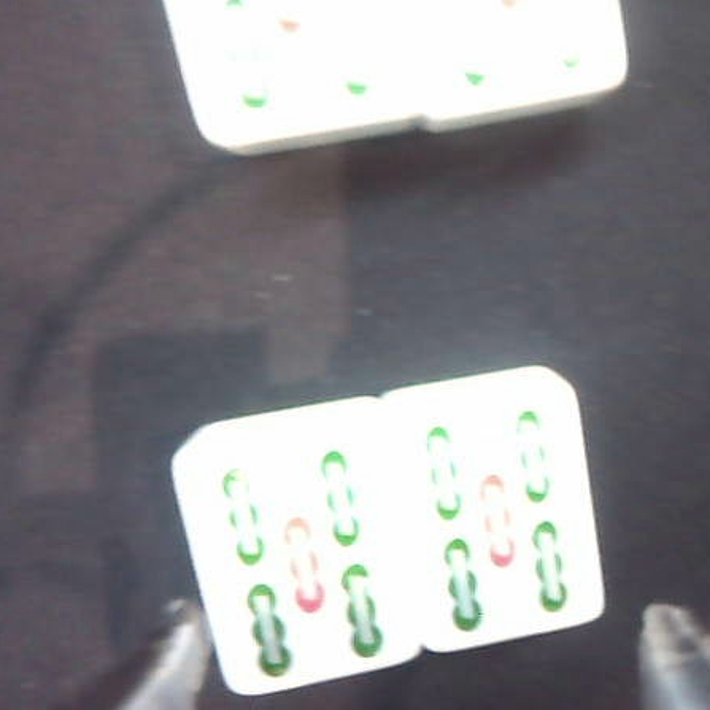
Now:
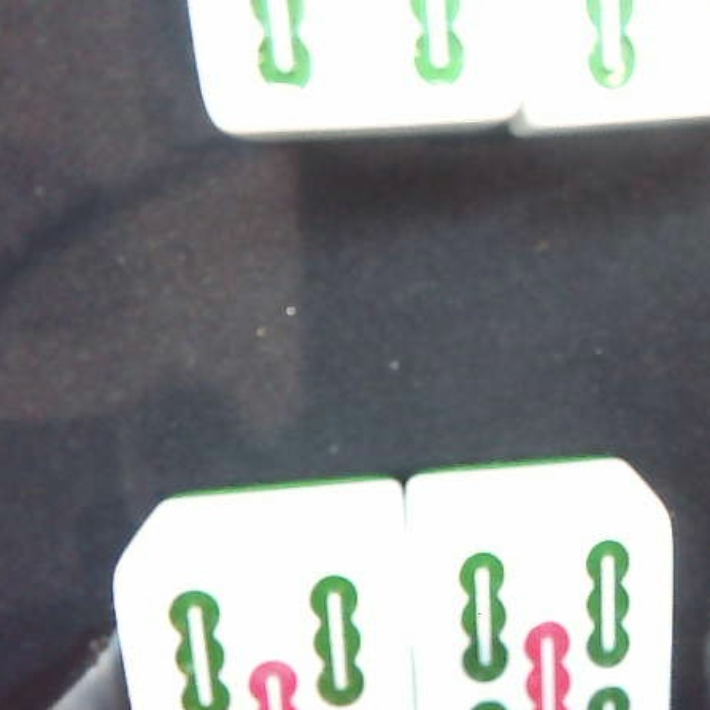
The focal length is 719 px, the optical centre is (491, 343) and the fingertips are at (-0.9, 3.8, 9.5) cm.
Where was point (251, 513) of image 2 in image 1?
[270, 421]
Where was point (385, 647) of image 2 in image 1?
[374, 500]
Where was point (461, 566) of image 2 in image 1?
[425, 439]
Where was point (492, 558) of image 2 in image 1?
[446, 430]
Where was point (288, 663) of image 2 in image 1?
[308, 517]
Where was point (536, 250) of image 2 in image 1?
[458, 216]
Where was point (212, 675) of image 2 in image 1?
[254, 531]
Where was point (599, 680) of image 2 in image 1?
[532, 516]
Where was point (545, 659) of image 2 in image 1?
[493, 502]
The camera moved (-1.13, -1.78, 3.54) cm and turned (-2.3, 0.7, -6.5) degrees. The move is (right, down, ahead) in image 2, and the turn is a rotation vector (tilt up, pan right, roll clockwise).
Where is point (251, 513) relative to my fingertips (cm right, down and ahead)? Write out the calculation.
Same point in image 1: (270, 421)
Lens distortion: small
With the camera's turn undone = (270, 421) rotated by (2.3, -0.7, 6.5) degrees = (255, 366)
Disparity in y = 366 - 513 = -147 px
Pixels from centre = 366 - 343 = 23 px
Depth = (focal length * move down - pixels from centre * move ahead) / disparity = (719 * (-1.78) - 23 * 3.54) / (-147) = (-1279.82 - 81.42) / (-147) = -1361.24 / (-147) = 9.3 cm
Right of the camera = (x - centre x) * depth / focal length = (251 - 491) * 9.3 / 719 = -3.1 cm
Down from the camera = (y - centre y) * depth / focal length = (513 - 343) * 9.3 / 719 = 2.2 cm
From the fingertips = (right, down, depth) - fingertips = (-3.1, 2.2, 9.3) - (-0.9, 3.8, 9.5) = (-2.2, -1.6, -0.2) cm
Between the fingers? maybe
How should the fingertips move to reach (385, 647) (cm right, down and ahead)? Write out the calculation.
Same point in image 1: (374, 500)
Lens distortion: small
With the camera's turn undone = (374, 500) rotated by (2.3, -0.7, 6.5) degrees = (351, 456)
Disparity in y = 456 - 647 = -191 px
Pixels from centre = 456 - 343 = 113 px
Depth = (focal length * move down - pixels from centre * move ahead) / disparity = (719 * (-1.78) - 113 * 3.54) / (-191) = (-1279.82 - 400.02) / (-191) = -1679.84 / (-191) = 8.8 cm
Right of the camera = (x - centre x) * depth / focal length = (385 - 491) * 8.8 / 719 = -1.3 cm
Down from the camera = (y - centre y) * depth / focal length = (647 - 343) * 8.8 / 719 = 3.7 cm
From the fingertips = (right, down, depth) - fingertips = (-1.3, 3.7, 8.8) - (-0.9, 3.8, 9.5) = (-0.4, -0.1, -0.7) cm
Between the fingers? yes
